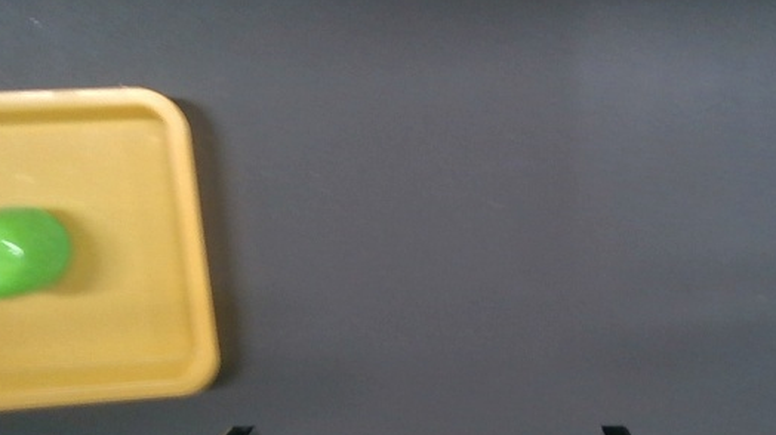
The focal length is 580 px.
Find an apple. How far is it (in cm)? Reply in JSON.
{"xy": [25, 246], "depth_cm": 44.1}
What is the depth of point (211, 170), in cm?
50.0
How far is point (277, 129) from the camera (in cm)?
50.0
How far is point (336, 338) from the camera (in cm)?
53.9
